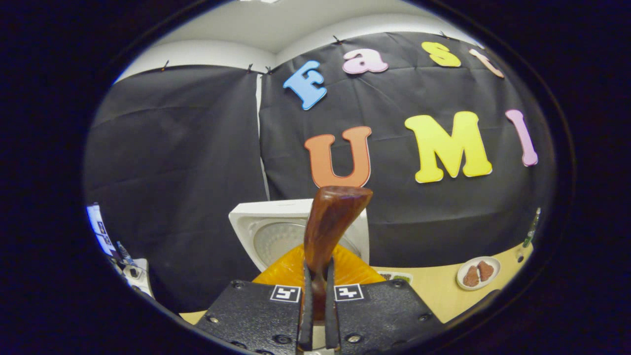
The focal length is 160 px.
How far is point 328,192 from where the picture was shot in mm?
84

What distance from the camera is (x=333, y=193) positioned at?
8.2 centimetres

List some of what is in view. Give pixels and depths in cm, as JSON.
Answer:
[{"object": "lid", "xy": [275, 231], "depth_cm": 23.3}]

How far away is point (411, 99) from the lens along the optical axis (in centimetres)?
50.6

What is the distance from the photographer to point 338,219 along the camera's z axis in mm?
82

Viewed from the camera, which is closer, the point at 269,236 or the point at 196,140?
the point at 269,236

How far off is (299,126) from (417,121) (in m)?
0.544

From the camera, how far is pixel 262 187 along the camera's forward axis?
2.733 ft

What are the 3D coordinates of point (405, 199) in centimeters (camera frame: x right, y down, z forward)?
(36.2, 8.7, 55.5)

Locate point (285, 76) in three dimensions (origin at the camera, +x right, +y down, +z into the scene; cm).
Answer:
(-18.4, -71.5, 73.8)

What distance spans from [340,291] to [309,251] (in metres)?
0.038

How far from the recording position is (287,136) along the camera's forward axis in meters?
0.745

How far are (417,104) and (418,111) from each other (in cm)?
4.3

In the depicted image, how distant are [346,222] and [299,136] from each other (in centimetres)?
69.3

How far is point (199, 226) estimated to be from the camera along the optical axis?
672 millimetres

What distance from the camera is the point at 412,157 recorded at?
0.538m

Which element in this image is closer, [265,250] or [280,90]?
[265,250]

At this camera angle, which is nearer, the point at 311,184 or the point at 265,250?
the point at 265,250
